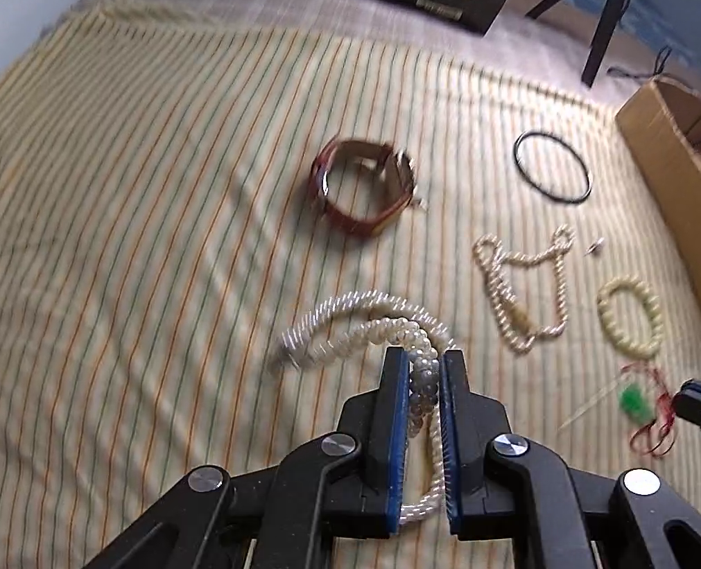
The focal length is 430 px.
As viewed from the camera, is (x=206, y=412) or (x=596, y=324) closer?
(x=206, y=412)

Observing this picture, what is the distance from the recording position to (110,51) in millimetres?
258

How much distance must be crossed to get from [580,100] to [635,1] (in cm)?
76.0

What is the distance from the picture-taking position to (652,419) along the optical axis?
21.3cm

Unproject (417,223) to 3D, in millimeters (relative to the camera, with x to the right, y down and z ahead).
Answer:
(39, -36, 245)

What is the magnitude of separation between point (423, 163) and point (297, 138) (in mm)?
83

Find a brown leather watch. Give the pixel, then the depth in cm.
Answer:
(361, 194), 24.6 cm

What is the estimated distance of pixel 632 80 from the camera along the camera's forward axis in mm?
403

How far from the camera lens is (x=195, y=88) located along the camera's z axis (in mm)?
254

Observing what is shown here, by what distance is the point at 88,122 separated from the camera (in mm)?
227

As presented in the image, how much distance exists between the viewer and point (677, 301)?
25.6 cm

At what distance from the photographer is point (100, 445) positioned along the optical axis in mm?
164

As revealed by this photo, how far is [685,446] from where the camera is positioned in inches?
8.16

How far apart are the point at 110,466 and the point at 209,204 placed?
0.145 metres

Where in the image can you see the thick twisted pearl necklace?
(351, 333)

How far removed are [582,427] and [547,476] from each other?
0.174 meters

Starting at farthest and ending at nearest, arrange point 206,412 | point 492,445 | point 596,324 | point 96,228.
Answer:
1. point 596,324
2. point 96,228
3. point 206,412
4. point 492,445

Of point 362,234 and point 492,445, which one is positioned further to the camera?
point 362,234

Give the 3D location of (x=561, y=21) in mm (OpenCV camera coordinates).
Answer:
(265, -346, 431)
